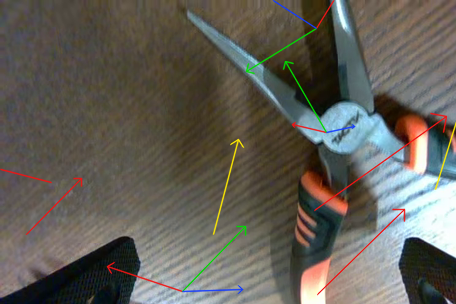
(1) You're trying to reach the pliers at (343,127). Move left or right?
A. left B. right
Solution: B
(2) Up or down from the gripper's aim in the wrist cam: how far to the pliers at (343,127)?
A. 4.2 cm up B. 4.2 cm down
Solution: A
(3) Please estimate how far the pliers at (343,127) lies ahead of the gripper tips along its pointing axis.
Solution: 1.0 cm
